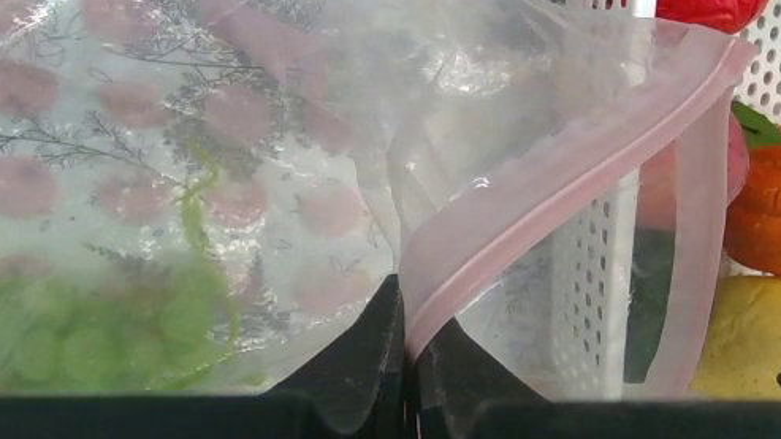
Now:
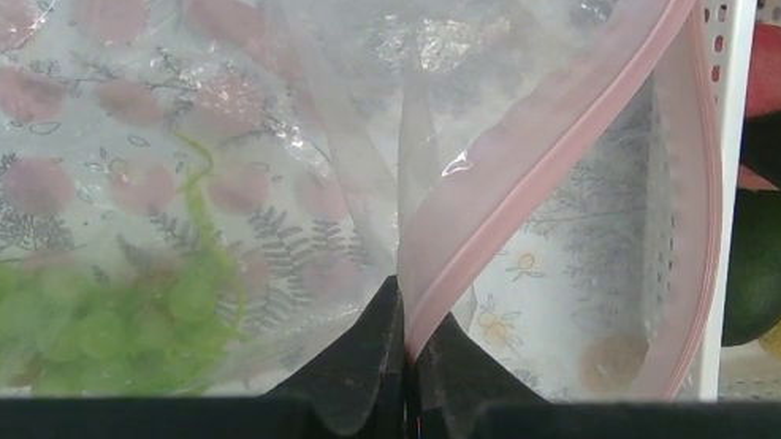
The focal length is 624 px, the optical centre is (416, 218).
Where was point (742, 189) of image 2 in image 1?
[647, 228]
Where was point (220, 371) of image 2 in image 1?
hidden
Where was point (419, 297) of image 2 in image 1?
on the gripper
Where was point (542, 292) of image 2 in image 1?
hidden
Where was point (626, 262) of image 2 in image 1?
[535, 297]
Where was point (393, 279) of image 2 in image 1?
on the gripper
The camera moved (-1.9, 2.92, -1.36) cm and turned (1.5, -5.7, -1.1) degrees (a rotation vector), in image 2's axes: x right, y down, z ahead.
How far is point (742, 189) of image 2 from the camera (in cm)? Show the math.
Match in image 1: (647, 228)
Lens distortion: small
Corrected for the turn = (647, 228) rotated by (-1.5, 5.7, 1.1) degrees = (720, 250)
Disparity in y = 250 − 189 = 61 px
Pixels from centre = 250 − 218 = 32 px
Depth = (focal length × move down − pixels from centre × move ahead) ÷ disparity = (624 × 2.92 − 32 × (-1.36)) ÷ 61 = (1822.08 − (-43.52)) ÷ 61 = 1865.6 ÷ 61 = 30.6 cm
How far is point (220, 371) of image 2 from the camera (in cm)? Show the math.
Match in image 1: hidden, so can't triangulate
Estimated depth ≈ 29.5 cm
